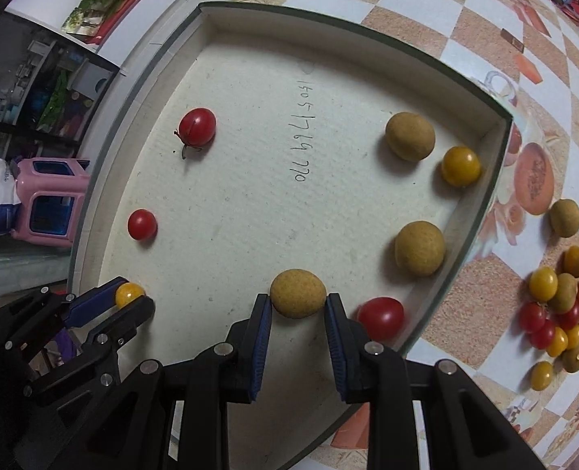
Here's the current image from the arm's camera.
(1) From where the camera stands, is the point at column 240, row 92 or the point at column 125, row 73 closer?
Solution: point at column 240, row 92
(2) Please tell me the depth of the point at column 109, row 164 as seen from the camera. Measure in cm. Just the number.
Solution: 13.4
(3) What's the depth of the point at column 463, row 241 in this frame, in cm? Just the number.
Solution: 9.0
(4) The point at column 156, row 238: more than 8cm from the lens or not?
Solution: Yes
(5) I'd like the distance from the camera to the point at column 271, row 386. Measure in cm. Just the number.
Solution: 13.7
